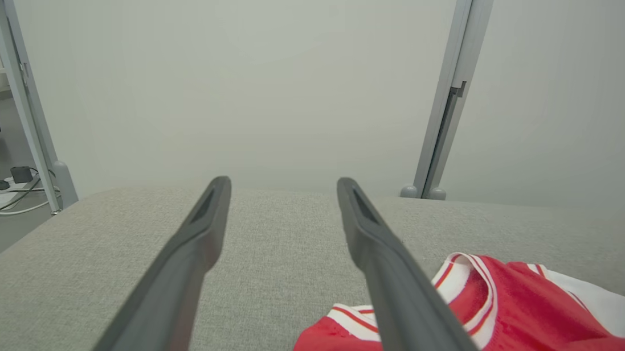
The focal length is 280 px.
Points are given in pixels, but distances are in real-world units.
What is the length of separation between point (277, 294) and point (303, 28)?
51.5 cm

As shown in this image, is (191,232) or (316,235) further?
(316,235)

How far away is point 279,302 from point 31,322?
0.201 metres

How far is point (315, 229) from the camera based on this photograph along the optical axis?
0.333m

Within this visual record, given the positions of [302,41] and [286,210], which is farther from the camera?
[302,41]

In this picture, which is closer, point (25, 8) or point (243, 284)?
point (243, 284)

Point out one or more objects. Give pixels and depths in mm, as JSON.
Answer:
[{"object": "collar", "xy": [458, 286], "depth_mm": 258}]

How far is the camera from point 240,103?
632 millimetres

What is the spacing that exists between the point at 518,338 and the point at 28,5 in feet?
3.230

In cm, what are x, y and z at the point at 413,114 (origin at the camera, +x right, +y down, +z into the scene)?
(22.5, -13.8, 63.9)

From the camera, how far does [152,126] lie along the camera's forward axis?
0.660m

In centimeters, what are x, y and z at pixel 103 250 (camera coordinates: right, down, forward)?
(-22.2, 8.0, 28.0)

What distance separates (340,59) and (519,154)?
47.6 cm

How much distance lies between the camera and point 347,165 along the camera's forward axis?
69.6cm

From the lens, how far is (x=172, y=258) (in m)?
0.067

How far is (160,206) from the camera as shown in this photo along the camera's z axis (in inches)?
14.52

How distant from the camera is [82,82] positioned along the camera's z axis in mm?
612

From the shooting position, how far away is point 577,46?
56.8cm
